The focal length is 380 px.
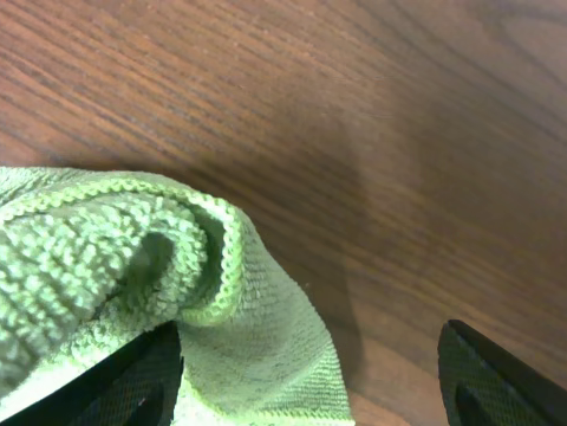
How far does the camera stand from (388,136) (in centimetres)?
19.4

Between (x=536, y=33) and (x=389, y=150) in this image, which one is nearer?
(x=389, y=150)

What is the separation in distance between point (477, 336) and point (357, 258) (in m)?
0.106

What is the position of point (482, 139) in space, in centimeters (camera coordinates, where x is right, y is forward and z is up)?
(10.9, 20.2, 4.0)

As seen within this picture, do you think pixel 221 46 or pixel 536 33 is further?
pixel 536 33

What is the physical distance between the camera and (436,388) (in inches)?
7.20

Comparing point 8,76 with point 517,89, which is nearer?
point 8,76

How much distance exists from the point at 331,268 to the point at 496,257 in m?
0.090

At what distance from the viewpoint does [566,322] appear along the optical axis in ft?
0.645

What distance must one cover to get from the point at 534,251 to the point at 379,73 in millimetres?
127

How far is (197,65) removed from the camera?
0.607 feet

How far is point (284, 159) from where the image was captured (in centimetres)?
18.6

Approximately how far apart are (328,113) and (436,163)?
0.205ft

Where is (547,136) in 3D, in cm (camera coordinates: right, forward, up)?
(15.0, 20.8, 4.3)

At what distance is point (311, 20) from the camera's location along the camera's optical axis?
19.6 centimetres

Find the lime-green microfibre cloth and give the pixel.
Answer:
(73, 272)

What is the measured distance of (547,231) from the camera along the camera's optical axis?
7.93 inches

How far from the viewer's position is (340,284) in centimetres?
18.2
